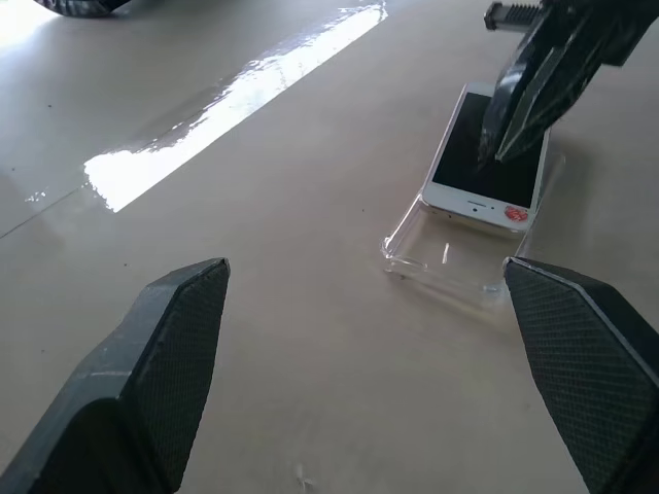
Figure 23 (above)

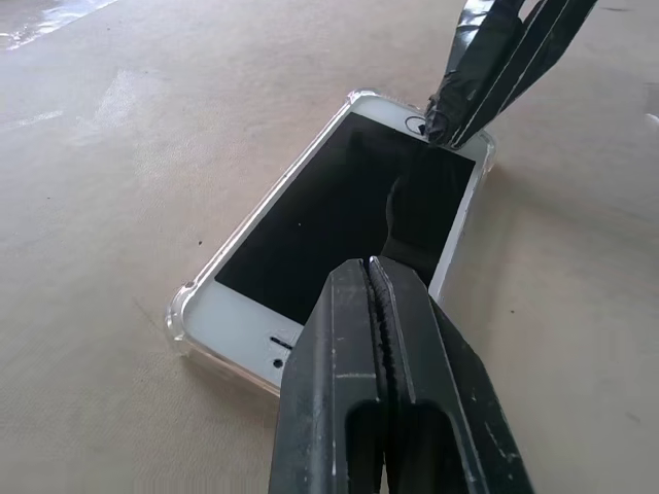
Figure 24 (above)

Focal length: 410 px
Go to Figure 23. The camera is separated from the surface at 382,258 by 18.8 centimetres.
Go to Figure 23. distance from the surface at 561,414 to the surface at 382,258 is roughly 11.5 centimetres
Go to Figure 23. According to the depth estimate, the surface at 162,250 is 19.4 centimetres from the camera.
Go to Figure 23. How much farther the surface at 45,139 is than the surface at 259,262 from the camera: 7.4 centimetres.
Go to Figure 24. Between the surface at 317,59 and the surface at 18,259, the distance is 13.6 centimetres.
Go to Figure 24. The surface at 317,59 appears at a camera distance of 17.7 centimetres.
